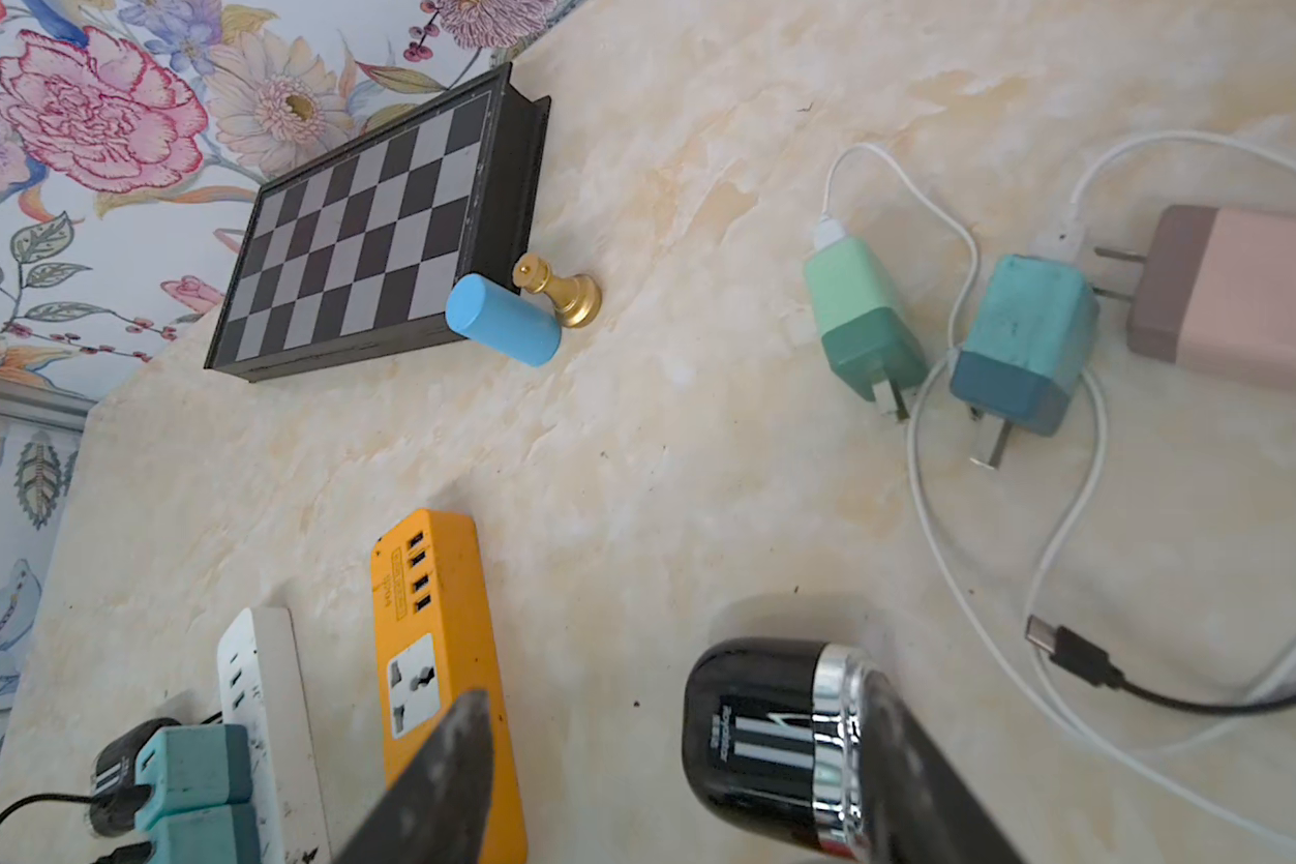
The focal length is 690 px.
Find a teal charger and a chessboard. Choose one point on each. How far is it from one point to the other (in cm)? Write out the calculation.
Teal charger: pixel (1030, 345), depth ≈ 20.8 cm
Chessboard: pixel (402, 210), depth ≈ 46.1 cm
Difference across the image ≈ 29.8 cm
Depth difference = 46.1 − 20.8 = 25.3 cm
Total distance = √(difference across the image² + depth difference²) = √(29.8² + 25.3²) = 39.1 cm
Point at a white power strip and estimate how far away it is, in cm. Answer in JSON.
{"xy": [258, 646], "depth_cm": 41.9}
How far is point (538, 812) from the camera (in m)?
0.30
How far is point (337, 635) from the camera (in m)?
0.42
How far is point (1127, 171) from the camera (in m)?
0.25
